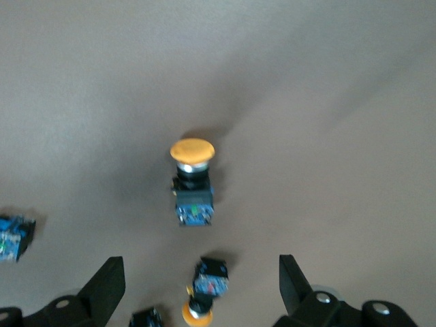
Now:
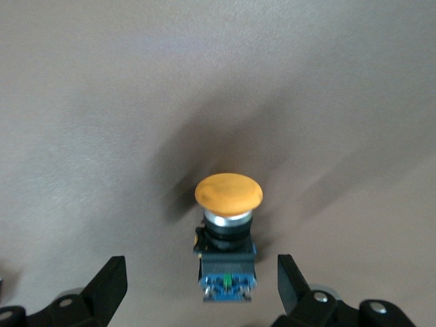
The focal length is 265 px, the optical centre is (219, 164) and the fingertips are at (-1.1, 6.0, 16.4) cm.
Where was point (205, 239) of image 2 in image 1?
[178, 183]
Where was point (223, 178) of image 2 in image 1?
[187, 141]
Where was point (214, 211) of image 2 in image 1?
[183, 162]
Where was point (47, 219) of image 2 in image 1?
[68, 174]
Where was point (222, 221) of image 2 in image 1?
[189, 169]
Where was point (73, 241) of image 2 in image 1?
[87, 190]
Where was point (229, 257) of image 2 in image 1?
[194, 193]
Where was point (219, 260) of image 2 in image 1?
[188, 196]
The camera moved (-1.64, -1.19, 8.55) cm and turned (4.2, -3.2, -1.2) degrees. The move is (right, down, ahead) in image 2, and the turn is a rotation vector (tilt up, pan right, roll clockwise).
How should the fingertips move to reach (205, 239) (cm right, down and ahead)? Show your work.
In image 1: (178, 183)
Lens distortion: small
Without the rotation = (178, 183) rotated by (-4.2, 3.2, 1.2) degrees = (192, 202)
Shift in y = 202 − 239 = -37 px
Pixels from centre = 202 − 164 = 38 px
Depth = (focal length × move down − pixels from centre × move ahead) ÷ shift = (265 × (-1.19) − 38 × 8.55) ÷ (-37) = (-315.35 − 324.9) ÷ (-37) = -640.25 ÷ (-37) = 17.3 cm
Right of the camera = (x − centre x) × depth ÷ focal length = (205 − 219) × 17.3 ÷ 265 = -0.9 cm
Down from the camera = (y − centre y) × depth ÷ focal length = (239 − 164) × 17.3 ÷ 265 = 4.9 cm
Offset = (right, down, depth) − fingertips = (-0.9, 4.9, 17.3) − (-1.1, 6.0, 16.4) = (0.2, -1.1, 0.9) cm
Between the fingers? maybe
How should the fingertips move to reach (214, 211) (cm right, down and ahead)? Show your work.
In image 1: (183, 162)
Lens distortion: small
Without the rotation = (183, 162) rotated by (-4.2, 3.2, 1.2) degrees = (198, 181)
Shift in y = 181 − 211 = -30 px
Pixels from centre = 181 − 164 = 17 px
Depth = (focal length × move down − pixels from centre × move ahead) ÷ shift = (265 × (-1.19) − 17 × 8.55) ÷ (-30) = (-315.35 − 145.35) ÷ (-30) = -460.7 ÷ (-30) = 15.4 cm
Right of the camera = (x − centre x) × depth ÷ focal length = (214 − 219) × 15.4 ÷ 265 = -0.3 cm
Down from the camera = (y − centre y) × depth ÷ focal length = (211 − 164) × 15.4 ÷ 265 = 2.7 cm
Offset = (right, down, depth) − fingertips = (-0.3, 2.7, 15.4) − (-1.1, 6.0, 16.4) = (0.8, -3.3, -1.0) cm
Between the fingers? no
